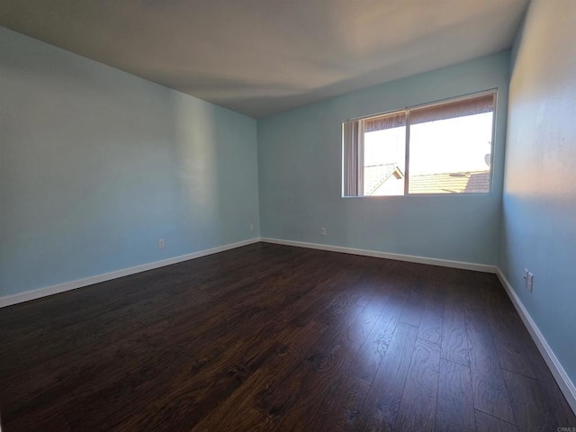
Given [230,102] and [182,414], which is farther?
[230,102]

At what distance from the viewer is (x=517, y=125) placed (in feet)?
6.66

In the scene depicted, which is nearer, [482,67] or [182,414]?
[182,414]

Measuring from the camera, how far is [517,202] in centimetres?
193

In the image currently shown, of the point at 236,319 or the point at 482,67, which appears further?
the point at 482,67

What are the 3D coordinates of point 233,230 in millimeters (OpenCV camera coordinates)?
(-1050, 286, 4250)

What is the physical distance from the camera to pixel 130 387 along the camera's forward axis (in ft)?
3.82

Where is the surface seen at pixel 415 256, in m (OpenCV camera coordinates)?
(1.79, 0.56, 3.10)

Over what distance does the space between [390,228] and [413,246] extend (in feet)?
1.28

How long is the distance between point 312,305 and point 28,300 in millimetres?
2795

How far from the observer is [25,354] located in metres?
1.45

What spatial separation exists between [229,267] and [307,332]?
5.82 ft

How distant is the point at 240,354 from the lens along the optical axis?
1386 millimetres

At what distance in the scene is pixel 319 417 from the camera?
0.97 m

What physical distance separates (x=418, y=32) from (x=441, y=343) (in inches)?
106

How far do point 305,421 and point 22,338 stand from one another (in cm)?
212

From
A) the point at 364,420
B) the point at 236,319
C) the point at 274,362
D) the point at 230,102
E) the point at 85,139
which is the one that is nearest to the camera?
the point at 364,420

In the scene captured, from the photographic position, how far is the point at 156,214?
10.3ft

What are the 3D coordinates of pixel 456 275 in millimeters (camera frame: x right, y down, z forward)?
(1977, 701, 2582)

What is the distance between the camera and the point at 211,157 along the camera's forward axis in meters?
3.81

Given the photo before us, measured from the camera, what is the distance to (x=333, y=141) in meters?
3.69

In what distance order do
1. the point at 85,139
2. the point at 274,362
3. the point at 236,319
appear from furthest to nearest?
the point at 85,139 → the point at 236,319 → the point at 274,362

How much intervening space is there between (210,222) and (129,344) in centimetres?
245
